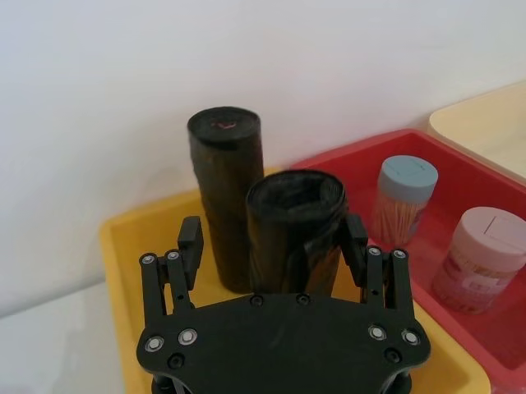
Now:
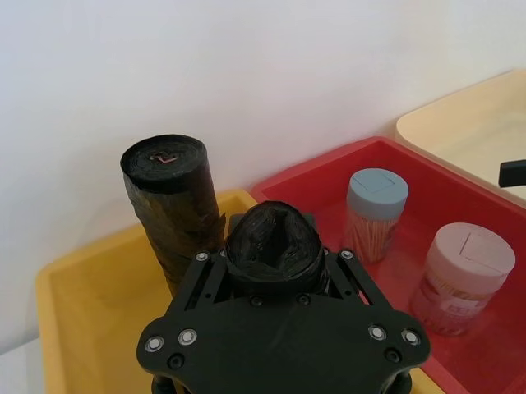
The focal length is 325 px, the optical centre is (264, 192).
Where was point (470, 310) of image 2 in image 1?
[491, 288]
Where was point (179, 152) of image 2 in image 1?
[237, 120]
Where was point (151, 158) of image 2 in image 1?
[212, 124]
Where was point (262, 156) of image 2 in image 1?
[300, 139]
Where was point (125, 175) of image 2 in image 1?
[191, 136]
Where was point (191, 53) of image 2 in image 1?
[245, 38]
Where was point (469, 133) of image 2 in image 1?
[504, 132]
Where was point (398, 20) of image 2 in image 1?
[438, 16]
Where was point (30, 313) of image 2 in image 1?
[90, 263]
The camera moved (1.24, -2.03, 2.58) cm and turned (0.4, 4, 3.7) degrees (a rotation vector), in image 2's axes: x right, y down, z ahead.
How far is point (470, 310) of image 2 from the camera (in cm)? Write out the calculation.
In image 1: (491, 288)
Lens distortion: small
Corrected for the turn = (491, 288) rotated by (-0.4, -4, -3.7) degrees = (465, 273)
Disparity in y = 273 − 310 = -37 px
Pixels from centre = 273 − 192 = 81 px
Depth = (focal length × move down − pixels from centre × move ahead) ÷ disparity = (325 × (-2.03) − 81 × 2.58) ÷ (-37) = (-659.75 − 208.98) ÷ (-37) = -868.73 ÷ (-37) = 23.5 cm
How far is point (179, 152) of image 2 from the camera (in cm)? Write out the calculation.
In image 1: (237, 120)
Lens distortion: small
Corrected for the turn = (237, 120) rotated by (-0.4, -4, -3.7) degrees = (209, 124)
Disparity in x = 209 − 179 = 30 px
Pixels from centre = 209 − 264 = -55 px
Depth = (focal length × move right − pixels from centre × move ahead) ÷ disparity = (325 × 1.24 − (-55) × 2.58) ÷ 30 = (403 − (-141.9)) ÷ 30 = 544.9 ÷ 30 = 18.2 cm
